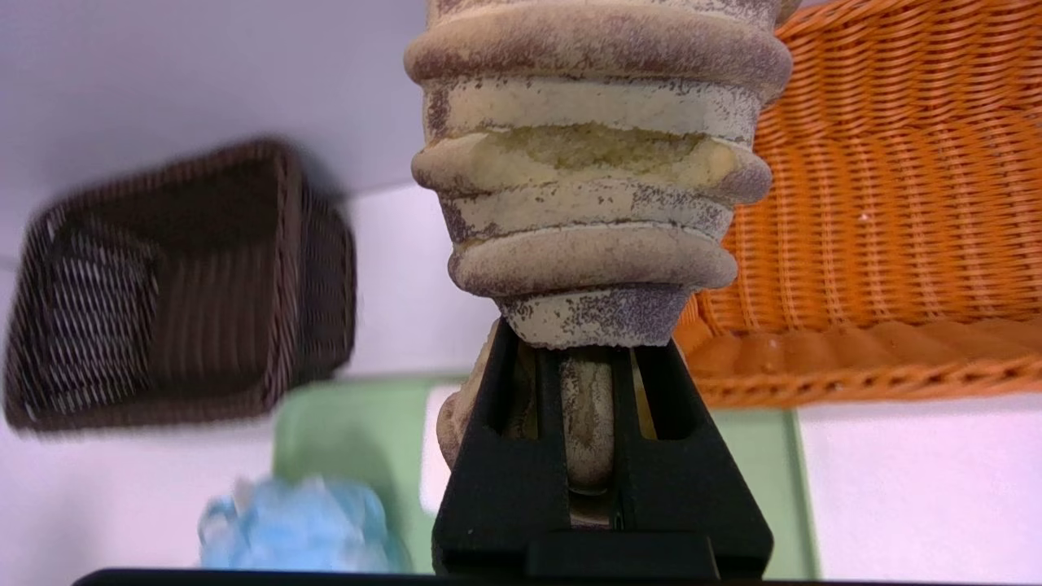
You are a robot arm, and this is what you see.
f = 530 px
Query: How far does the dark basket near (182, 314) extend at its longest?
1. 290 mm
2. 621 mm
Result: 1
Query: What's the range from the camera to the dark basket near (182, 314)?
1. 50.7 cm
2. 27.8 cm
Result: 1
